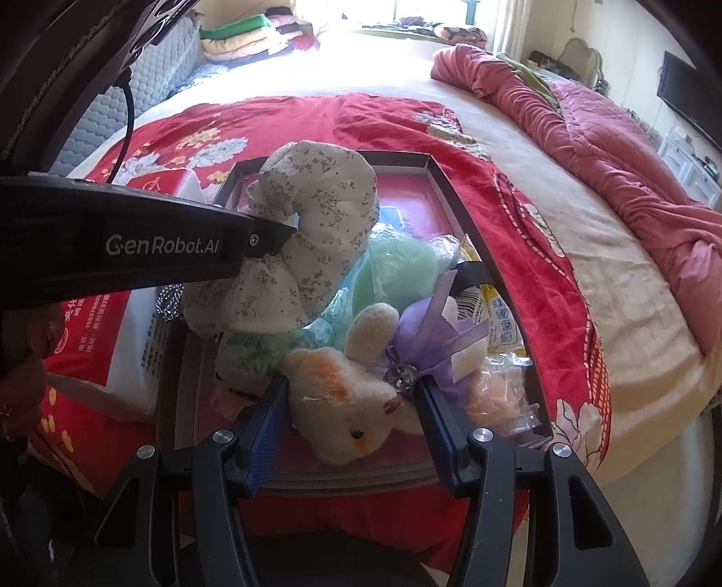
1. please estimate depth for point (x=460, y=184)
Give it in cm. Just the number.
29.6
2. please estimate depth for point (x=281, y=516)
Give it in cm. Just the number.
13.1
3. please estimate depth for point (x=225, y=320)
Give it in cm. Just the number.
10.4
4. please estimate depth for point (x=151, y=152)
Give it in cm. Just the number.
39.9
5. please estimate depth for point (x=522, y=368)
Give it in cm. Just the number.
13.8
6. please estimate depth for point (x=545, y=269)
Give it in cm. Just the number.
22.0
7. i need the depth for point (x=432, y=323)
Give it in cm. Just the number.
11.1
